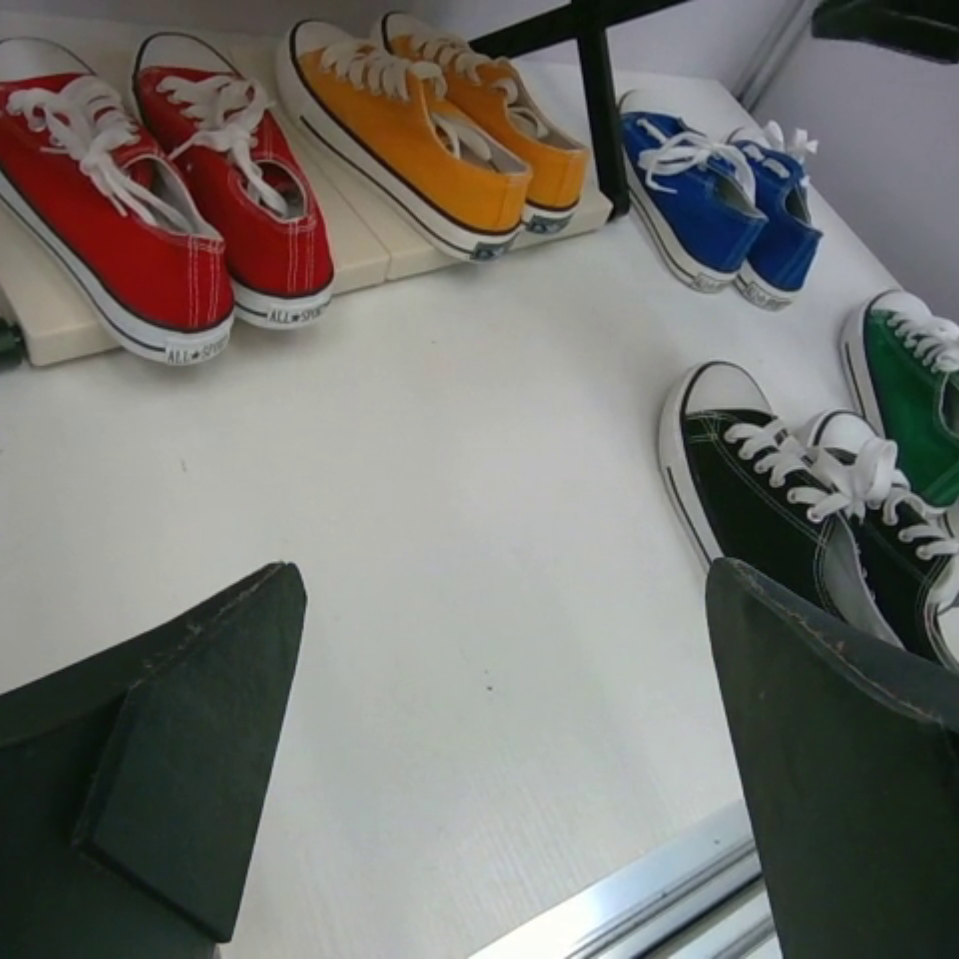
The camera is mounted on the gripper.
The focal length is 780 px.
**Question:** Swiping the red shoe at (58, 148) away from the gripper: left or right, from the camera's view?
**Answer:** left

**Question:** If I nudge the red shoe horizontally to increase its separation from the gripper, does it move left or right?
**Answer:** left

